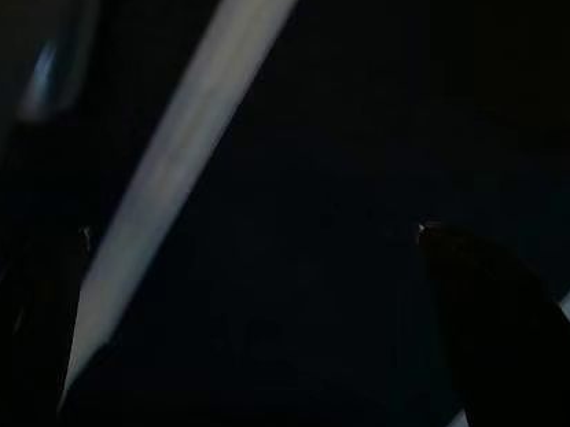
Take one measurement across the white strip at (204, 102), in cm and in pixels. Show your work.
Real size ≈ 6.1 cm
Edges: (178, 88), (231, 116)
Size in pixels = √((231 − 178)² + (116 − 88)²) = 60 px
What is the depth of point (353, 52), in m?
0.560
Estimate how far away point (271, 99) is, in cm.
56.6
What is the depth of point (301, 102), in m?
0.569
